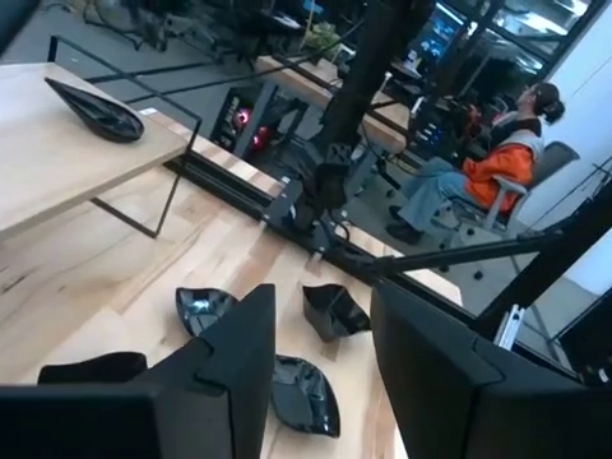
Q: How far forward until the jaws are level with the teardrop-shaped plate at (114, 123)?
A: 32.5 centimetres.
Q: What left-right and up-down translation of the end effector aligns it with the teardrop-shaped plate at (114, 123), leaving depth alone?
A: Left 18.4 centimetres; up 1.9 centimetres.
